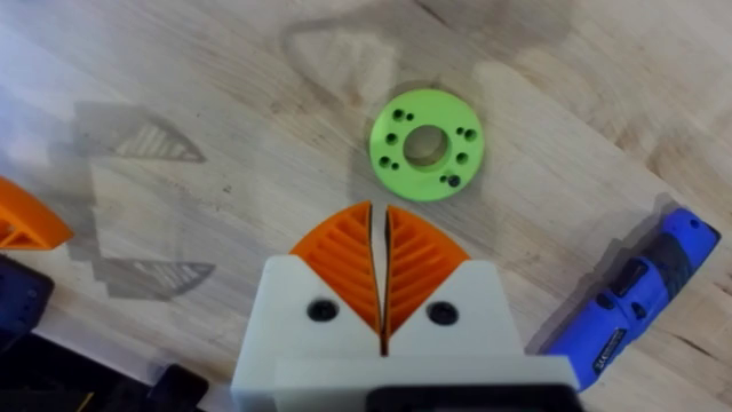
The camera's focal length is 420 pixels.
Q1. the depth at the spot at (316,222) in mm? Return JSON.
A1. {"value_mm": 365}

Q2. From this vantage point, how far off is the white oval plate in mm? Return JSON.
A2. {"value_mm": null}

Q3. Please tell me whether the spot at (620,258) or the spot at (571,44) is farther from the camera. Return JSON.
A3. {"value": "spot at (620,258)"}

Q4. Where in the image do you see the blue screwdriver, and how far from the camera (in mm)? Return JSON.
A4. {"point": [635, 309], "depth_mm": 352}

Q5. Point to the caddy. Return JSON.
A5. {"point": null}

